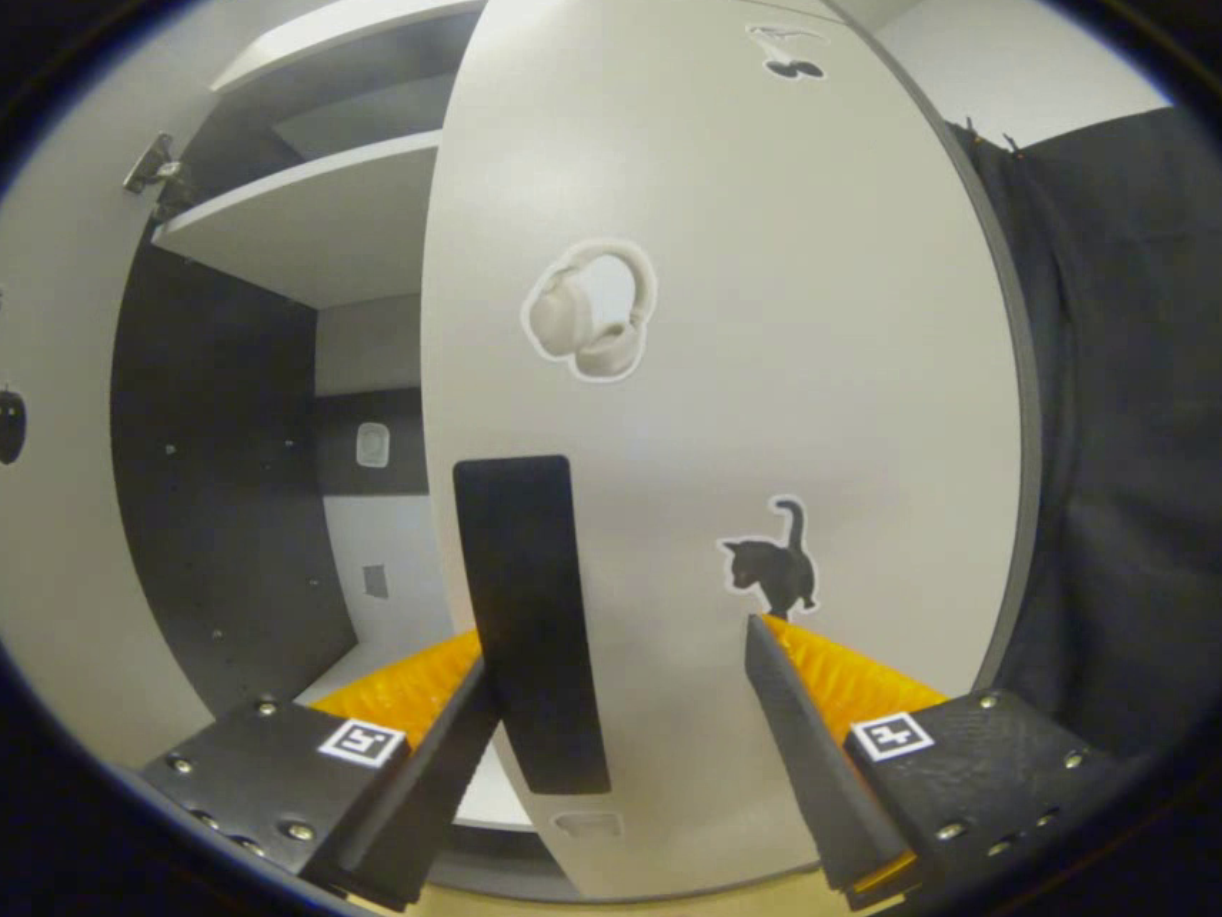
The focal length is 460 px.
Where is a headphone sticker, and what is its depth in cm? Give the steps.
Location: (584, 337)
Edges: (528, 292), (649, 321)
Span in the image = √((649 − 528)² + (321 − 292)²) = 124 px
Real span ≈ 3.7 cm
Depth = focal length × real span / span in the image = 460 × 3.7 / 124 = 13.7 cm
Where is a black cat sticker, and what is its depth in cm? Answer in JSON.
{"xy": [768, 563], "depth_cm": 13.8}
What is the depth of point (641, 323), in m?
0.13
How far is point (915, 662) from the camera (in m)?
0.15
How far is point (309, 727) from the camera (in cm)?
5.9
